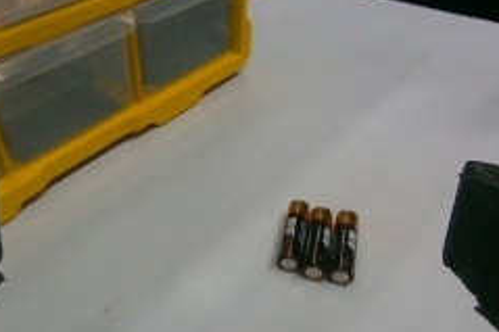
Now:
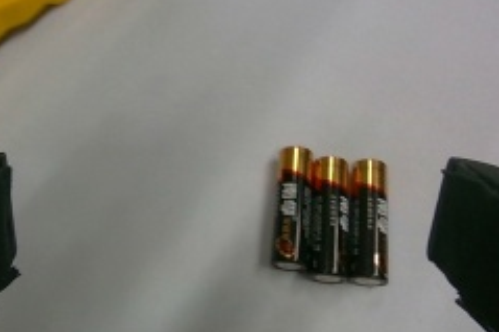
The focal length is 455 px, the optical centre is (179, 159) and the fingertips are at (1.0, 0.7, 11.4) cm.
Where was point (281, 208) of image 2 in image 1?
[286, 231]
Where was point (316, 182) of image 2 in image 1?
[310, 220]
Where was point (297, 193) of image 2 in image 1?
[296, 222]
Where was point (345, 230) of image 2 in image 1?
[326, 246]
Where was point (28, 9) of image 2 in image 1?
[141, 123]
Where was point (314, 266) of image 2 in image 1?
[304, 262]
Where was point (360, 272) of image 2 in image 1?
[335, 268]
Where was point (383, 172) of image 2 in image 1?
[355, 217]
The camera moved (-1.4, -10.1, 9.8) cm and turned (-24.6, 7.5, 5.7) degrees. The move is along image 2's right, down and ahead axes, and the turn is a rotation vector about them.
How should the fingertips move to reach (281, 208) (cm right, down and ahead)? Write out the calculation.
In image 1: (286, 231)
Lens distortion: small
Corrected for the turn = (286, 231) rotated by (24.6, -7.5, -5.7) degrees = (223, 24)
Parallax in y = 24 - 208 = -184 px
Pixels from centre = 24 - 159 = -135 px
Depth = (focal length * move down - pixels from centre * move ahead) / parallax = (455 * (-10.1) - (-135) * 9.8) / (-184) = (-4595.5 - (-1323)) / (-184) = -3272.5 / (-184) = 17.8 cm
Right of the camera = (x - centre x) * depth / focal length = (281 - 179) * 17.8 / 455 = 4.0 cm
Down from the camera = (y - centre y) * depth / focal length = (208 - 159) * 17.8 / 455 = 1.9 cm
Offset = (right, down, depth) - fingertips = (4.0, 1.9, 17.8) - (1.0, 0.7, 11.4) = (3.0, 1.2, 6.4) cm
If I closed now, would that point be between the fingertips? no
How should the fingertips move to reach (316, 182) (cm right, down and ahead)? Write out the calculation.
In image 1: (310, 220)
Lens distortion: small
Corrected for the turn = (310, 220) rotated by (24.6, -7.5, -5.7) degrees = (246, 11)
Parallax in y = 11 - 182 = -171 px
Pixels from centre = 11 - 159 = -148 px
Depth = (focal length * move down - pixels from centre * move ahead) / parallax = (455 * (-10.1) - (-148) * 9.8) / (-171) = (-4595.5 - (-1450.4)) / (-171) = -3145.1 / (-171) = 18.4 cm
Right of the camera = (x - centre x) * depth / focal length = (316 - 179) * 18.4 / 455 = 5.5 cm
Down from the camera = (y - centre y) * depth / focal length = (182 - 159) * 18.4 / 455 = 0.9 cm
Offset = (right, down, depth) - fingertips = (5.5, 0.9, 18.4) - (1.0, 0.7, 11.4) = (4.5, 0.2, 7.0) cm
If I closed now, would that point be between the fingertips? no
